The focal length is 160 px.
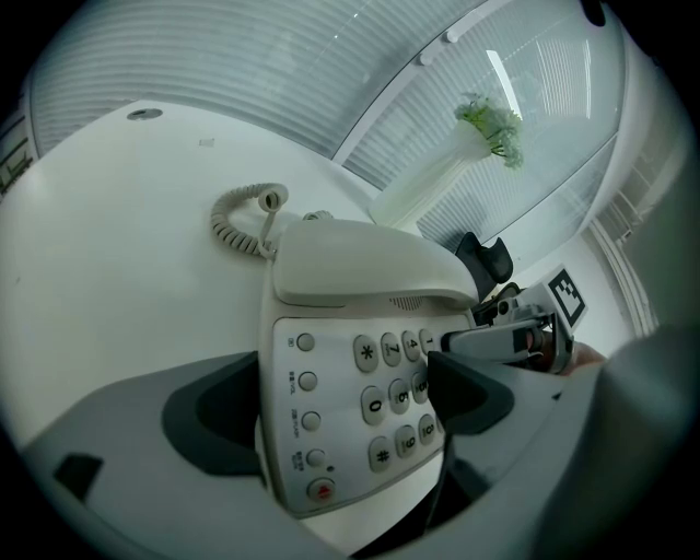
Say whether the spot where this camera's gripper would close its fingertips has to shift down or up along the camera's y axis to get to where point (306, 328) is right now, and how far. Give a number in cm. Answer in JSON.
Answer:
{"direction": "up", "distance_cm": 2.2}

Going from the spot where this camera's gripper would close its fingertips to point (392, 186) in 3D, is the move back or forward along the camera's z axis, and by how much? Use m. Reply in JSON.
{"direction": "forward", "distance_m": 0.161}

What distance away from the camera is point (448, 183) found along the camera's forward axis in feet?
0.73

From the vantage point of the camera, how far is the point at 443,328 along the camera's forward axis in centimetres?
13.0

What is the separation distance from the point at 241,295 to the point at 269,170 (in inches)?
7.39

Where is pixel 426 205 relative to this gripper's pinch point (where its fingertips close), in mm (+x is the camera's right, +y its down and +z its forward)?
(120, -180, 146)

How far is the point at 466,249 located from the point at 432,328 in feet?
2.97

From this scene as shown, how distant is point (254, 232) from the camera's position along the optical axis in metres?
0.14

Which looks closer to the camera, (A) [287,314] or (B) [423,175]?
(A) [287,314]

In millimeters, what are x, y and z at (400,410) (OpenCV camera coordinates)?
(29, 79, 80)

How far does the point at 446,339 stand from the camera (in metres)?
0.12

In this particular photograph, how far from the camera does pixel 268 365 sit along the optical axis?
7.7 centimetres

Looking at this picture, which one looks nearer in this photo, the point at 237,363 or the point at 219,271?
the point at 237,363

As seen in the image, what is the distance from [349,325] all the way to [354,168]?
0.46 metres

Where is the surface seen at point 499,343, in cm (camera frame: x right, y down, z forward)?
(11.6, 5.2, 9.9)

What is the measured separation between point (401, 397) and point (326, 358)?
5.3 centimetres

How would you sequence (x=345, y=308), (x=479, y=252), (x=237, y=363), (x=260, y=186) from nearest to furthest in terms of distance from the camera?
(x=237, y=363) → (x=345, y=308) → (x=260, y=186) → (x=479, y=252)

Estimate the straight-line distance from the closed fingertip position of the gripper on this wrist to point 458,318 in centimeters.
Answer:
11.2

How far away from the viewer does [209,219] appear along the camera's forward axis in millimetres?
115

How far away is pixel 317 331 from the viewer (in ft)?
0.32

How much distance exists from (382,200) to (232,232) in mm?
253

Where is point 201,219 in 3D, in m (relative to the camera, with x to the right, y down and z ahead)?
(-0.132, -0.052, 0.111)

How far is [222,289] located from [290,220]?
0.345ft

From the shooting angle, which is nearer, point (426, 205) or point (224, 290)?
point (224, 290)

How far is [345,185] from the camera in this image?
30.4 centimetres

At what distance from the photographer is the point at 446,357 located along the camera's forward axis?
0.09 meters

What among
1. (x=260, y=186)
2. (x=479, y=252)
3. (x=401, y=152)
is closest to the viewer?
(x=260, y=186)
